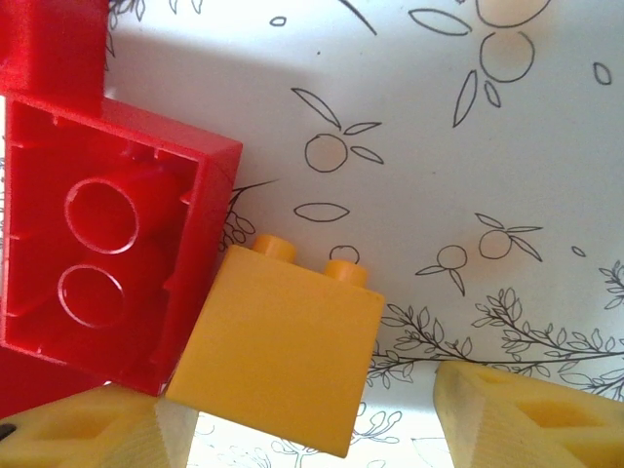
> Sideways and up-down adjustment to point the claw at the red lego at 118,187, in mm?
left 34 millimeters / up 52 millimeters
> How much should the end effector move right or left, up or down, and forward or back to get to the orange-yellow lego at 276,358, in mm?
left 8 millimeters / up 22 millimeters / back 17 millimeters
> Let me know the depth of the red lego at 118,187. I need it in mm.
approximately 63 millimeters
